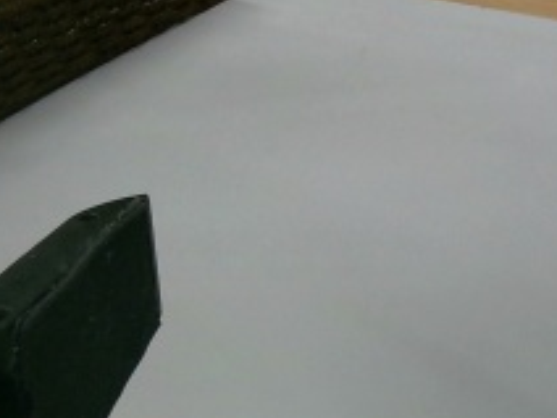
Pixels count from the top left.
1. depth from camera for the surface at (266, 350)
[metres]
0.245 m
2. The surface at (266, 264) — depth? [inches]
11.0 in
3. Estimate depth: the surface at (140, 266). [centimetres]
9.5 cm
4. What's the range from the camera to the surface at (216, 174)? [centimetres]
34.2 cm
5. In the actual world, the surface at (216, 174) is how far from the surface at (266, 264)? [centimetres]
8.3 cm
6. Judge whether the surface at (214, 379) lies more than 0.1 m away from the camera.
yes
